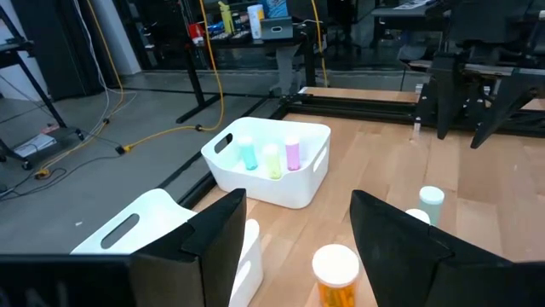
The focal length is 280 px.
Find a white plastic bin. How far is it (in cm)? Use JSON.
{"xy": [288, 192], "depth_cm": 42.2}
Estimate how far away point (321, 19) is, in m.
2.23
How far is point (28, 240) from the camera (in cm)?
173.6
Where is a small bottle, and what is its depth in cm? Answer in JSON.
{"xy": [271, 154], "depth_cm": 47.7}
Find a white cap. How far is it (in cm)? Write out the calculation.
Location: (335, 261)
Edges: (335, 244), (335, 287)
Size in pixels = 287 − 244 = 43 px
Physical size ≈ 4.4 cm
Distance from the camera = focal length × physical size / size in pixels = 280 × 4.4 / 43 = 28.7 cm
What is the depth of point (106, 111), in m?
3.71
